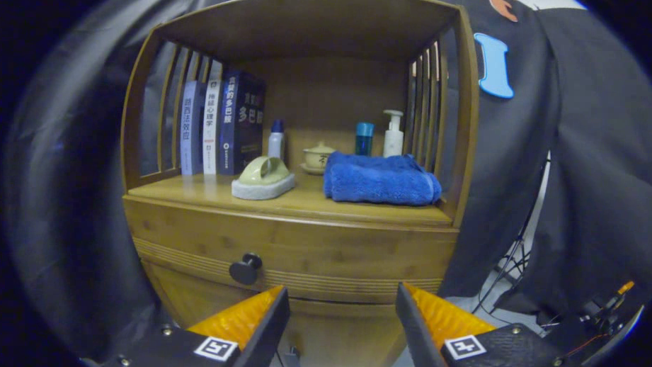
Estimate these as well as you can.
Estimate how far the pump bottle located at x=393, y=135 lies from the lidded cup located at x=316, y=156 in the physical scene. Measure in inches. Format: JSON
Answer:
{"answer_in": 7.4}
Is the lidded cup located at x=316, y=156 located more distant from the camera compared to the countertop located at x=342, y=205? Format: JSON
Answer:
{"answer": true}
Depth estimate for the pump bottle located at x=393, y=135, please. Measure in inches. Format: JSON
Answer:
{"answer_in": 20.2}
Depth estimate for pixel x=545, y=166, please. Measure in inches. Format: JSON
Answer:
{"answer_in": 25.8}
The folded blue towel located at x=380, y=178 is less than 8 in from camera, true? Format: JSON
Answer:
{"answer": false}
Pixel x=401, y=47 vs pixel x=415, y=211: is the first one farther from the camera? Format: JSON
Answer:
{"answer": true}
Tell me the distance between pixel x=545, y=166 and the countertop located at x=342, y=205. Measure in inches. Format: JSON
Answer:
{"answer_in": 38.6}
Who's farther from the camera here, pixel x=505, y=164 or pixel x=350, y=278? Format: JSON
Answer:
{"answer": "pixel x=505, y=164"}
